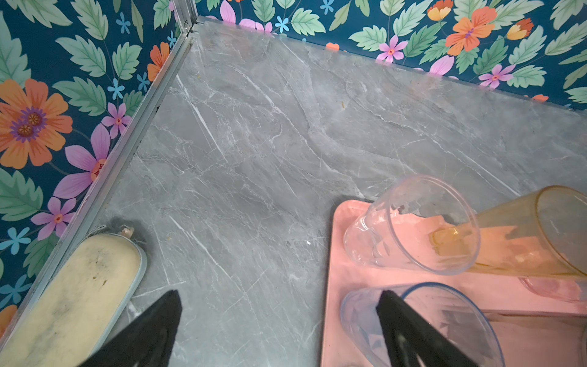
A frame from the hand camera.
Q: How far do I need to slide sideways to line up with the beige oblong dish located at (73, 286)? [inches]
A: left: 8.7
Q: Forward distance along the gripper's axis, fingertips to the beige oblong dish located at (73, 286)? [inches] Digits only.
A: 3.3
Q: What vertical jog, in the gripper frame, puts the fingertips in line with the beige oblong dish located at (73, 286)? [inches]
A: down: 3.9
